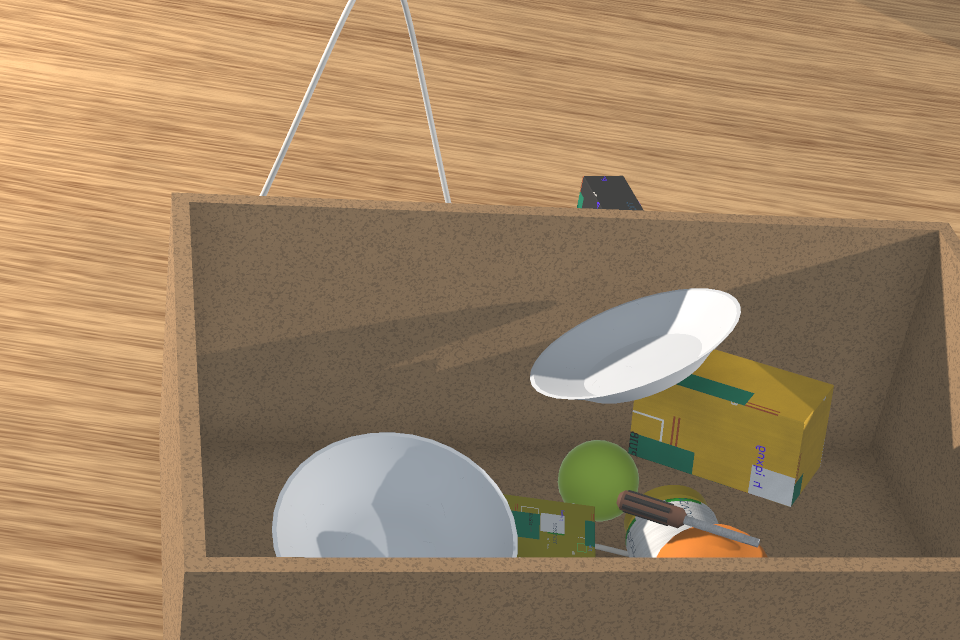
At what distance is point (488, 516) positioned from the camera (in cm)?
128.9

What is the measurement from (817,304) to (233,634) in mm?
615

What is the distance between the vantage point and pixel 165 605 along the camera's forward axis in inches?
50.09

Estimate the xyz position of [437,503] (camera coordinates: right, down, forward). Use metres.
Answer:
(-0.029, 0.127, 1.306)

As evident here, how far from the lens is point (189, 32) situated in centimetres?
204.9

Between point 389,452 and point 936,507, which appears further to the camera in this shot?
point 936,507

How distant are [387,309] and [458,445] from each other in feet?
0.482

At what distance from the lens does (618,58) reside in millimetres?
2141

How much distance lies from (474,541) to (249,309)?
0.858 feet

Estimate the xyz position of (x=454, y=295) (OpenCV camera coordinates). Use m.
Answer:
(-0.019, -0.019, 1.430)

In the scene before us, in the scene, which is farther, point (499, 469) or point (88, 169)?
point (88, 169)

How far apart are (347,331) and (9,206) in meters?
0.446

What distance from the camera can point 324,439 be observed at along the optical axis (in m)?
1.491

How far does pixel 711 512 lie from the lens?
4.543 feet

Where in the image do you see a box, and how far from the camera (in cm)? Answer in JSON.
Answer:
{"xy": [737, 426], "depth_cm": 134.6}

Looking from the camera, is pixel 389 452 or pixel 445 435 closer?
pixel 389 452

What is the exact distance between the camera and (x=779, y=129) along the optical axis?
6.727 ft

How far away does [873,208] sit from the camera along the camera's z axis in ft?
6.343
